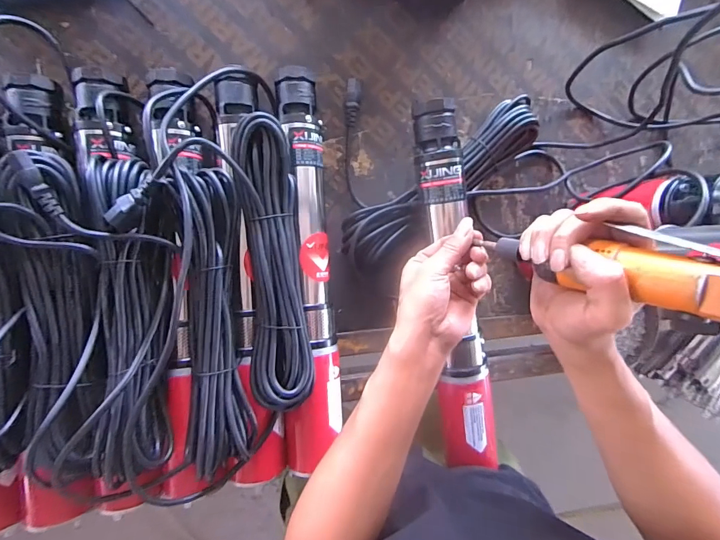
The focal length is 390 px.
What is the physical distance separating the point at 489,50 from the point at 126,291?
0.607 meters

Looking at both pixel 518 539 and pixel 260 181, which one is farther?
pixel 260 181

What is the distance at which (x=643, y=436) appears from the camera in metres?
0.334

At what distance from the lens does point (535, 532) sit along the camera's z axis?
360 millimetres

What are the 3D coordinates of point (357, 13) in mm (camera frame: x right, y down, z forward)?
(-4, -375, 576)

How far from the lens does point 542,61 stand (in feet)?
2.063

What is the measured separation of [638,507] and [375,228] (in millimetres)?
399

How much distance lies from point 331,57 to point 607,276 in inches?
19.01

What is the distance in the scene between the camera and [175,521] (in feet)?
5.092

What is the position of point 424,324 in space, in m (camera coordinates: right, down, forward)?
(0.060, 0.051, 0.365)

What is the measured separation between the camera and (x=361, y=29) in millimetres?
577

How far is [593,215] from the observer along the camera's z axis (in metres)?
0.269

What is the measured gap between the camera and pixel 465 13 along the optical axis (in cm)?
59.2

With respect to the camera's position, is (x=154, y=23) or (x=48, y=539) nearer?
(x=154, y=23)

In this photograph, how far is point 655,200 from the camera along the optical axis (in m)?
0.480

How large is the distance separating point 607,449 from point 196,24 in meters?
0.693

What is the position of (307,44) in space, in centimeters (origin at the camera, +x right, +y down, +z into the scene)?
(-7.5, -32.1, 56.1)

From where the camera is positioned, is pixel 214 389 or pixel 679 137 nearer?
pixel 214 389

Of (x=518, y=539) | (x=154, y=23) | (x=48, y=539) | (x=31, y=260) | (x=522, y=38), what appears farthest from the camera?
(x=48, y=539)

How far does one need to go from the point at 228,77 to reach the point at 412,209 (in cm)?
29.1

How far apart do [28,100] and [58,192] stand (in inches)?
5.68

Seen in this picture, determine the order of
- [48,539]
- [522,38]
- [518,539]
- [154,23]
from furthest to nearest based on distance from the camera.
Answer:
[48,539], [522,38], [154,23], [518,539]

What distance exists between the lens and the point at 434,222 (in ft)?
1.700
